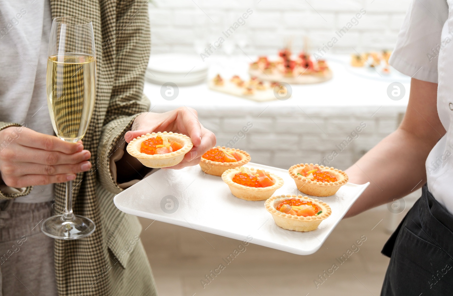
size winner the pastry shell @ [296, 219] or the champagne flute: the champagne flute
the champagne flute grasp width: 50mm
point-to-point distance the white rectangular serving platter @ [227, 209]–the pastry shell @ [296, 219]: 85mm
